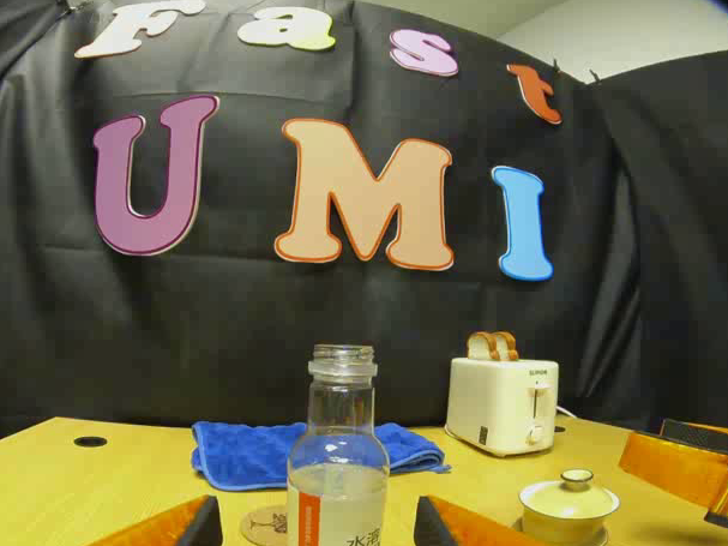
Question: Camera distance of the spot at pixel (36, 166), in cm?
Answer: 40.1cm, roughly.

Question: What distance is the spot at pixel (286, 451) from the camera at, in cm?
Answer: About 34.5cm from the camera.

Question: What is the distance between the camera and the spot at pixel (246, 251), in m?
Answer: Approximately 0.495m.

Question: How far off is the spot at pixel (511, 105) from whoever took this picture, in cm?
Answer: Around 70.8cm.

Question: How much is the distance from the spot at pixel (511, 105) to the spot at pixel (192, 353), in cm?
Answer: My estimate is 80.1cm.

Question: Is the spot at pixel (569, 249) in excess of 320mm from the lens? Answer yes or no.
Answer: Yes.

